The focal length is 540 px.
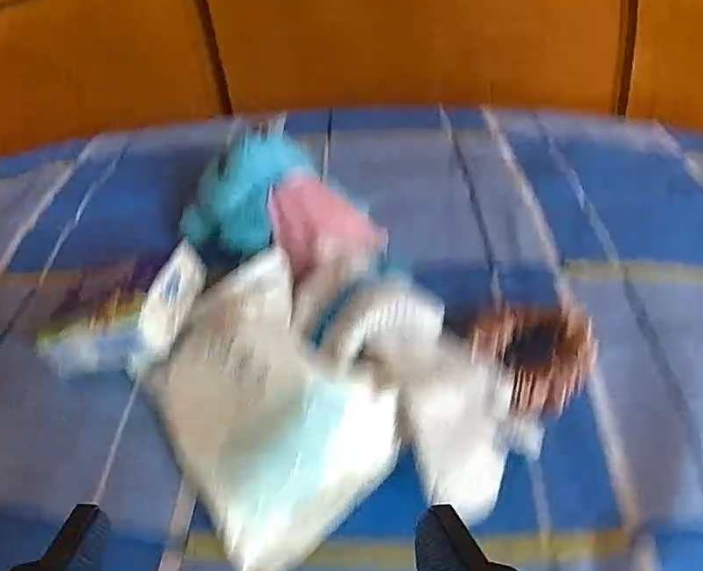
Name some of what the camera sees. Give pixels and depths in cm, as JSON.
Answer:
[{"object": "brown hair scrunchie", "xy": [535, 349], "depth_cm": 22.7}, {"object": "teal plush bear", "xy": [244, 184], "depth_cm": 27.6}]

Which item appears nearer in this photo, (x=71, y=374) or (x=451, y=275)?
(x=71, y=374)

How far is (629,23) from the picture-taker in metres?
0.413

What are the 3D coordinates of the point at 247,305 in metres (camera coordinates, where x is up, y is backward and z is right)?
(-0.008, -0.208, -0.041)

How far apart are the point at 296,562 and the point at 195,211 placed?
8.09 inches

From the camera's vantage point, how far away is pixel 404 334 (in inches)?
7.69

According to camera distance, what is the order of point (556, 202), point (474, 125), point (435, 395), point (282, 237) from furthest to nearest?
point (474, 125), point (556, 202), point (282, 237), point (435, 395)

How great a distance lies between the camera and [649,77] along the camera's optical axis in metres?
0.445

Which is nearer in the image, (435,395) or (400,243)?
(435,395)

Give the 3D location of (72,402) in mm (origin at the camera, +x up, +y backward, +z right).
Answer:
(-52, -219, -128)

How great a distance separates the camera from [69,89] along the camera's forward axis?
17.79 inches

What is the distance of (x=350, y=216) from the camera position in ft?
0.907

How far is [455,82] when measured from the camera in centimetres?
46.6

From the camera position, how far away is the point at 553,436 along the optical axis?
205mm

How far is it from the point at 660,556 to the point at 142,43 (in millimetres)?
518

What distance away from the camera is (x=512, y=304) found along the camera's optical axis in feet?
0.870

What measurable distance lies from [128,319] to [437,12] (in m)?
0.375

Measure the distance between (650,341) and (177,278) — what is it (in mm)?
230
